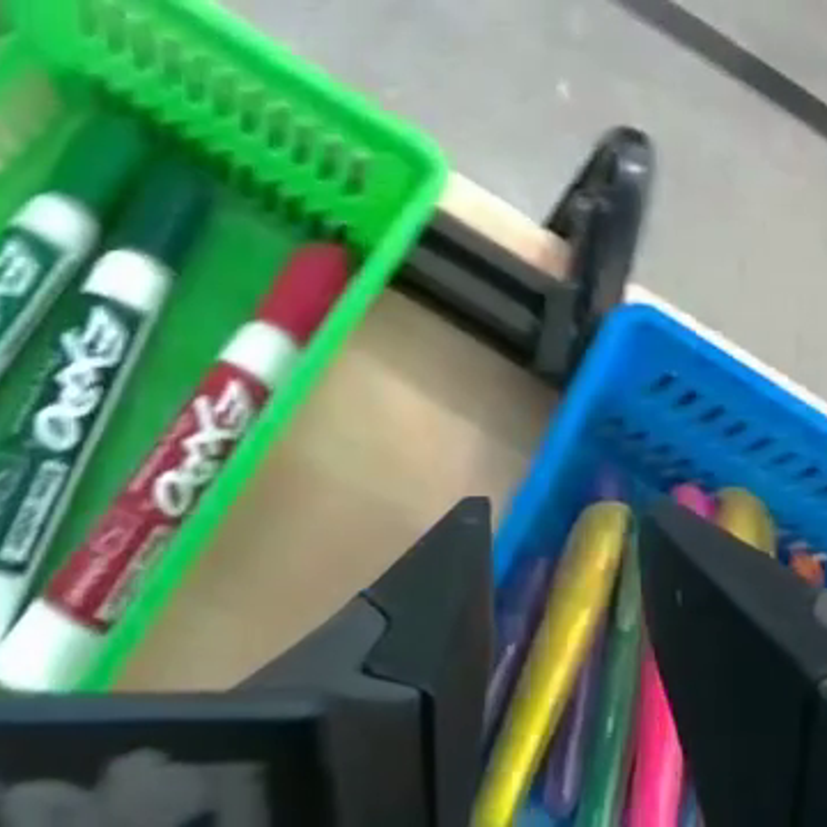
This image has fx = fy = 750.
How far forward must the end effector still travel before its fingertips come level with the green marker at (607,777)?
34 mm.
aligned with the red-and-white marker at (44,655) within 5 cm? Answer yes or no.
No.
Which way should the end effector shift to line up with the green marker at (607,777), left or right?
Right.
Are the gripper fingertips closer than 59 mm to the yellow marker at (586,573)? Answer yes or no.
No.
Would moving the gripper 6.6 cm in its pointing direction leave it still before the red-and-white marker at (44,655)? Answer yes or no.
No.
